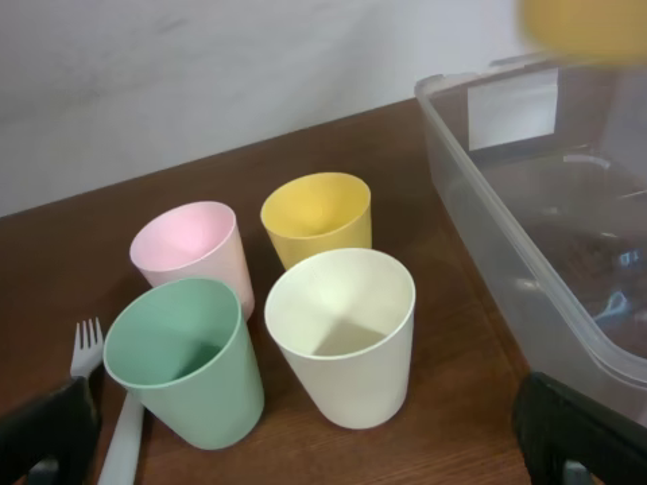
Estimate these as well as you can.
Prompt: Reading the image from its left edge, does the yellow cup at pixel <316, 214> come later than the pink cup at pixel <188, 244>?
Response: Yes

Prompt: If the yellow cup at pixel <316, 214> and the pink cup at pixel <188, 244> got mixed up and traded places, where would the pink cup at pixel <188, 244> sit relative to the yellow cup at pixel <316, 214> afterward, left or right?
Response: Right

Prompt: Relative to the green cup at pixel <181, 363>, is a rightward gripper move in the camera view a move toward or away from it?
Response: Away from

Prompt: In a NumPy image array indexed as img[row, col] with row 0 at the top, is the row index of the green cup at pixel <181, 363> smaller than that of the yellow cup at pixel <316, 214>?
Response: No

